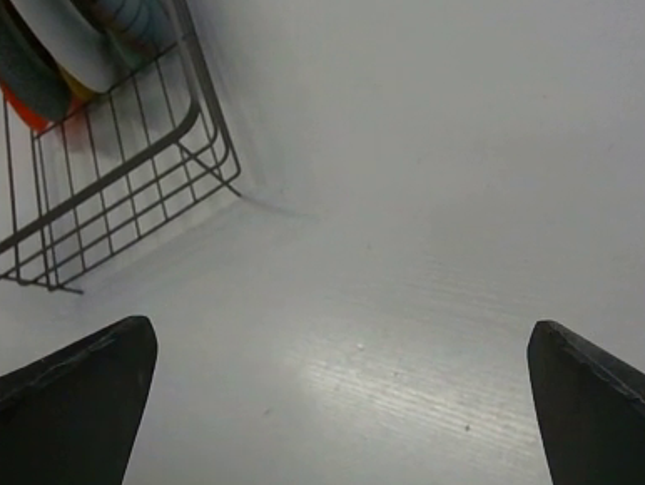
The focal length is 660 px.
Q1. Let me know whether the spot at [423, 132] is farther from the camera than 80 centimeters.
A1. no

Q2. Let me know whether the spot at [299, 245] is farther from the camera than 20 centimeters.
A2. yes

Q3. Let me know whether the spot at [331, 484] is farther from the camera than 100 centimeters.
A3. no

Q4. Let me know whether the spot at [279, 377] is farther from the camera than 100 centimeters.
A4. no

Q5. Let me know whether the spot at [289, 405] is farther from the camera than 21 centimeters.
A5. yes

Q6. Let me know whether the spot at [52, 270] is farther from the camera than 100 centimeters.
A6. no

